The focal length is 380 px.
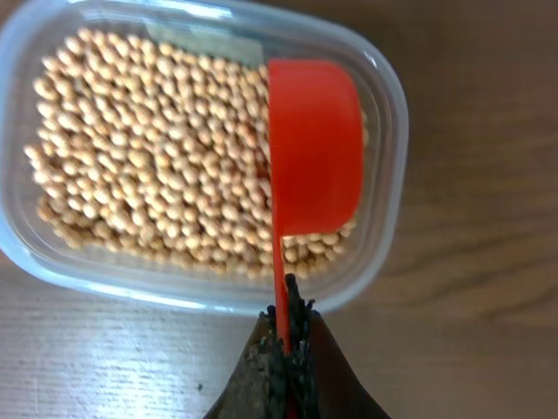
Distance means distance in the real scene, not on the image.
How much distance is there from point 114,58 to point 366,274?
5.26 inches

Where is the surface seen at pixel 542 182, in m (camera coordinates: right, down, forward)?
(0.161, -0.017, 0.229)

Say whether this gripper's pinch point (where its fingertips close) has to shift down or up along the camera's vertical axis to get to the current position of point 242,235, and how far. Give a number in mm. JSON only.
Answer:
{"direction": "up", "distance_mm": 23}

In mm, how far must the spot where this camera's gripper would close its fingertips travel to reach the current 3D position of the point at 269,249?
75

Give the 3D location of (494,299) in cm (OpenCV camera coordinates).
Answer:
(13.2, 5.5, 23.0)

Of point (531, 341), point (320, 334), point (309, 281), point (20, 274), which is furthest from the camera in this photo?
point (531, 341)

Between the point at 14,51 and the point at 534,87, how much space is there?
26.7 cm

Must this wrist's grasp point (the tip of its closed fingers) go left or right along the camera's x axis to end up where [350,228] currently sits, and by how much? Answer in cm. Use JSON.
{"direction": "right", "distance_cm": 3.1}

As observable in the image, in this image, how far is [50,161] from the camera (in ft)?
0.498

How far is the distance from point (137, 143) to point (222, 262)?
6.2 cm

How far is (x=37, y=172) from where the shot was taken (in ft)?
0.490

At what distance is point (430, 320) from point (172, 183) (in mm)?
173

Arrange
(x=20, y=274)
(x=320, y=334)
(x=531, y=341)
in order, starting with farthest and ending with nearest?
(x=531, y=341)
(x=20, y=274)
(x=320, y=334)

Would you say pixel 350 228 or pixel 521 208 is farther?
pixel 521 208

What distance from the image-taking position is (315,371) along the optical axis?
0.209ft

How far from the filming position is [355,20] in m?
0.215

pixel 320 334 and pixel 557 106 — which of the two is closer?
pixel 320 334

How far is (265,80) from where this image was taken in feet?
0.547

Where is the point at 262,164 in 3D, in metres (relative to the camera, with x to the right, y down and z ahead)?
(-0.008, -0.020, 0.169)

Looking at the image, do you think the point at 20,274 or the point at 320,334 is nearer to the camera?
the point at 320,334

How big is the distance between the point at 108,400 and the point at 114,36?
0.196 metres

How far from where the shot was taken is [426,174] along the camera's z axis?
22.3 centimetres

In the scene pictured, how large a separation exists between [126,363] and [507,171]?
253 mm

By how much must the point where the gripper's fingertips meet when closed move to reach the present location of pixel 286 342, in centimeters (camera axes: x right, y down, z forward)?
(0.2, -0.6, -1.5)

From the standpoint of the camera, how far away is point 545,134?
0.227 metres

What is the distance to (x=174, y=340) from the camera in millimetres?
219

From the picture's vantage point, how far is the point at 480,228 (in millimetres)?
227
